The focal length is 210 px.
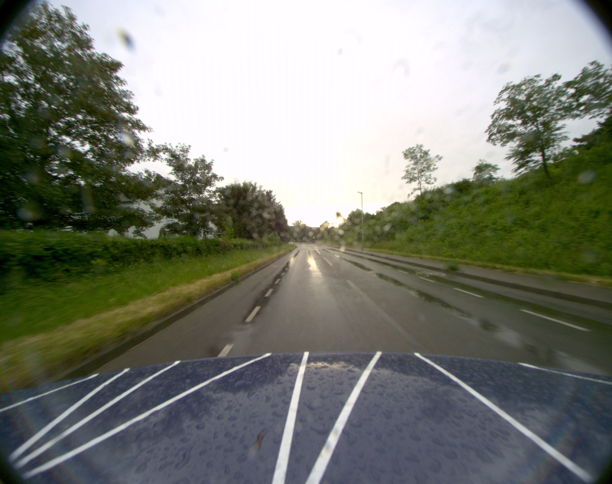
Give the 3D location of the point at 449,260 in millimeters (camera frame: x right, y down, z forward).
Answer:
(8608, 954, 12989)

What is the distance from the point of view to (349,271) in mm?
11336

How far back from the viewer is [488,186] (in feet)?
73.2

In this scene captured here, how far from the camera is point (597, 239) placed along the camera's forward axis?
7.42 meters

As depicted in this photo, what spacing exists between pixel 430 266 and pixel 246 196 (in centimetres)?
2519

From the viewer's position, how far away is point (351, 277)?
9686 mm

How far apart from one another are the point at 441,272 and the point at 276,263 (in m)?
11.2

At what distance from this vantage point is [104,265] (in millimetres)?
7883

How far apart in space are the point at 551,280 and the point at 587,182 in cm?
920

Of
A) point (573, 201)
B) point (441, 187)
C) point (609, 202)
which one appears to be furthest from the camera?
point (441, 187)

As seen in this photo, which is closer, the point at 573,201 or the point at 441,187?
the point at 573,201

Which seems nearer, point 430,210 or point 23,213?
point 23,213

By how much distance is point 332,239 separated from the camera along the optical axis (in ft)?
262

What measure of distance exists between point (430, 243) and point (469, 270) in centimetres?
747

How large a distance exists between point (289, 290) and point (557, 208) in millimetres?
12502

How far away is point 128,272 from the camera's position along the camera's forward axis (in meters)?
8.74

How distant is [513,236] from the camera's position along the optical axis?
11.0 metres

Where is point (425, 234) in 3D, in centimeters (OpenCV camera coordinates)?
(1011, -85, 1833)

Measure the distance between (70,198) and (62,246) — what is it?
14.9 ft

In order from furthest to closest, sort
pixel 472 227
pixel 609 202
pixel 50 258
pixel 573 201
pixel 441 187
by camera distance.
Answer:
pixel 441 187
pixel 472 227
pixel 573 201
pixel 609 202
pixel 50 258

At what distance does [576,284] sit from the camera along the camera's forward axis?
6.07 m

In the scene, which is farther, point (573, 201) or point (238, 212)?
point (238, 212)

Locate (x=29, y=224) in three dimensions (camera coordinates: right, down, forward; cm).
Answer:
(-1418, -103, 1096)
